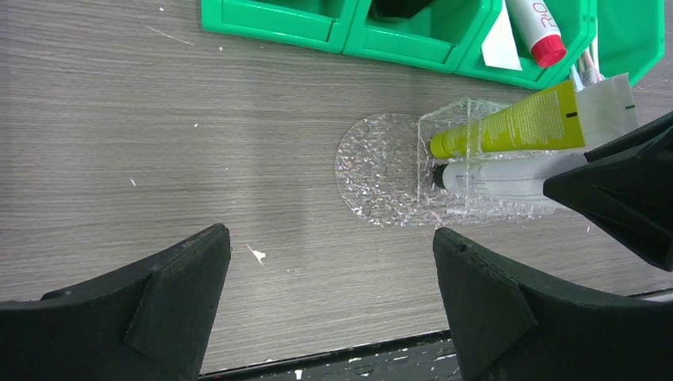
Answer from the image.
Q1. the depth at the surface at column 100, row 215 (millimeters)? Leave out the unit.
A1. 274

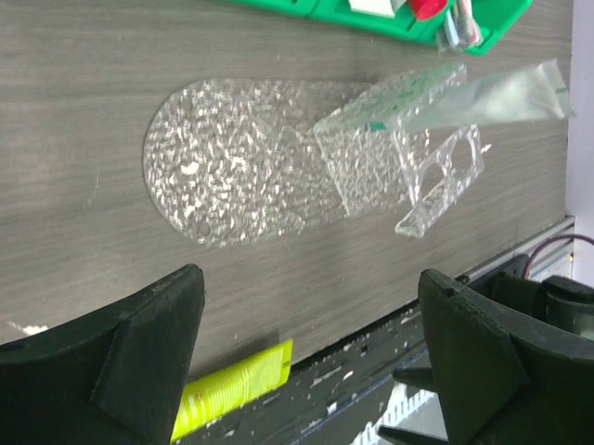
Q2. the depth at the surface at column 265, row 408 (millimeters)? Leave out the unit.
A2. 333

